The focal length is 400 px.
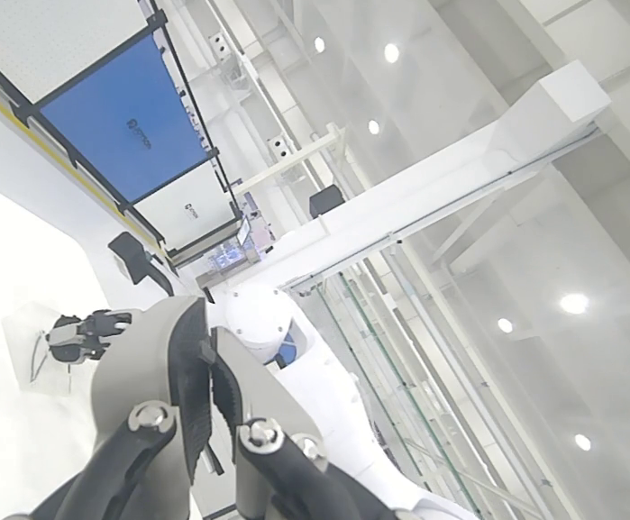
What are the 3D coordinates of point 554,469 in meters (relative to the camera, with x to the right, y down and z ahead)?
(2.130, 2.008, 4.318)

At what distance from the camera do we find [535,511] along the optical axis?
4308 mm

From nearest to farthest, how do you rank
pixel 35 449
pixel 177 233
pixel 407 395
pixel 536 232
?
pixel 35 449
pixel 177 233
pixel 536 232
pixel 407 395

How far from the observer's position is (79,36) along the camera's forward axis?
1.586m

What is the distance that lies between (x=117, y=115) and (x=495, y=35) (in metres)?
2.868

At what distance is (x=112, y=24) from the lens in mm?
1635

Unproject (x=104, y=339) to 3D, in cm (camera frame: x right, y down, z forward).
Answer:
(-23.4, 8.8, 39.3)

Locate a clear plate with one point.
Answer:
[26,366]

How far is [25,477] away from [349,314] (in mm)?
4458

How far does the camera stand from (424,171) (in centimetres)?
322.8

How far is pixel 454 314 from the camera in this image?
4.767 metres

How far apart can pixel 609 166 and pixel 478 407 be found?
8.108 feet

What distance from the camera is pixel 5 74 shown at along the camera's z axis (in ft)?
4.925

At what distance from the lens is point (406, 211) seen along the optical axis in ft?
10.423

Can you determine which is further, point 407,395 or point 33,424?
point 407,395

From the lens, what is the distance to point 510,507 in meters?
4.511

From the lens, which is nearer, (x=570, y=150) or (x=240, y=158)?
(x=570, y=150)

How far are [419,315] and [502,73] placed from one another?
91.92 inches
